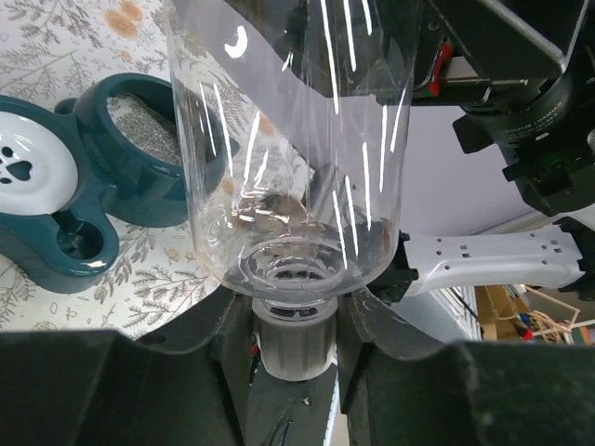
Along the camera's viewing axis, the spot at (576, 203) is 23.1 cm out.
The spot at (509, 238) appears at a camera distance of 40.6 cm.
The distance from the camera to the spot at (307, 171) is 9.1 cm.
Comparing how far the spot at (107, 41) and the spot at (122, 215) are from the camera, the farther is the spot at (107, 41).
